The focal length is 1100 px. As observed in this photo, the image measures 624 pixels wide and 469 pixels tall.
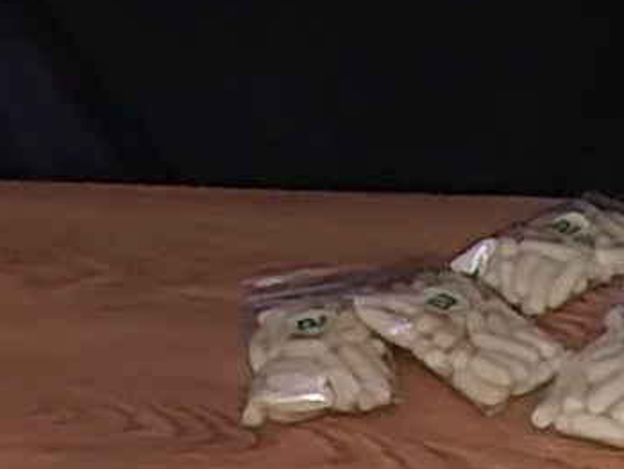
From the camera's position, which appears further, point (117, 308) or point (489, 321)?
point (117, 308)

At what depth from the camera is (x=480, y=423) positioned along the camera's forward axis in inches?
23.78

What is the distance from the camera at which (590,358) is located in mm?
609

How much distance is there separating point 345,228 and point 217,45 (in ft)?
0.53

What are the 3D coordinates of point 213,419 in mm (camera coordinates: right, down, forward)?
(-56, 106, 643)

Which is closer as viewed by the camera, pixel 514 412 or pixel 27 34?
pixel 514 412

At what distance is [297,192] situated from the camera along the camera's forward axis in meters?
0.83

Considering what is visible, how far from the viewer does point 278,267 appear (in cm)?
75.1

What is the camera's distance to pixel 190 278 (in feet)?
2.51

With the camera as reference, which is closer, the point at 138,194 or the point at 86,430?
the point at 86,430

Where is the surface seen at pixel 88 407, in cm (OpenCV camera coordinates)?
(-13.3, 10.3, 67.6)

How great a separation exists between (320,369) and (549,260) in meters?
0.16

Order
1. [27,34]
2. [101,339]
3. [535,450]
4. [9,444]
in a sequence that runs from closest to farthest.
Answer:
1. [535,450]
2. [9,444]
3. [101,339]
4. [27,34]

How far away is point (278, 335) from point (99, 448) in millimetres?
118

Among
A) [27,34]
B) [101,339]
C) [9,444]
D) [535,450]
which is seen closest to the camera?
[535,450]

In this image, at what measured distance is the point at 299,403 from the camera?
0.61 metres

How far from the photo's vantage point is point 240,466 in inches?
24.04

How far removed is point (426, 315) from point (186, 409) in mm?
150

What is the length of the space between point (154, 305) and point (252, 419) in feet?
0.54

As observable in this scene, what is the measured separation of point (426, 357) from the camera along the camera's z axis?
0.62 meters

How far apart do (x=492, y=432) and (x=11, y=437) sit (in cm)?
27.8

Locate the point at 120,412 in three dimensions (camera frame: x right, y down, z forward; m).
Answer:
(-0.112, 0.104, 0.663)

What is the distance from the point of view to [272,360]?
2.085 ft
